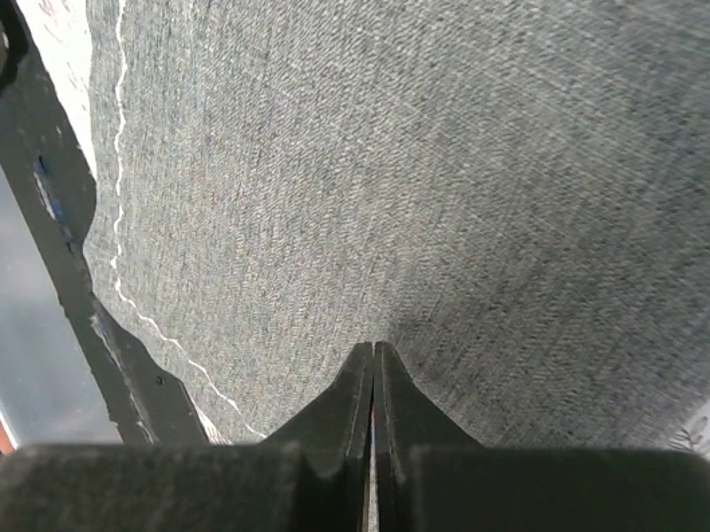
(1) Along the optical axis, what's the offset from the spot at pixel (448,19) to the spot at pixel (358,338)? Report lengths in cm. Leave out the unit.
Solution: 5.6
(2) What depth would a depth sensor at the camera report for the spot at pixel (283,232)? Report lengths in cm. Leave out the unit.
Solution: 17.9
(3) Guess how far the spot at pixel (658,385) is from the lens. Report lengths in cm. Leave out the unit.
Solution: 10.8
